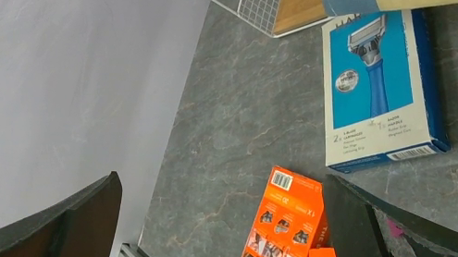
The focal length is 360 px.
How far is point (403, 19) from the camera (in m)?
0.363
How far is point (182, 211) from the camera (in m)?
0.673
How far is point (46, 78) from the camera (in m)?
0.739
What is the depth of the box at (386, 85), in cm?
36.6
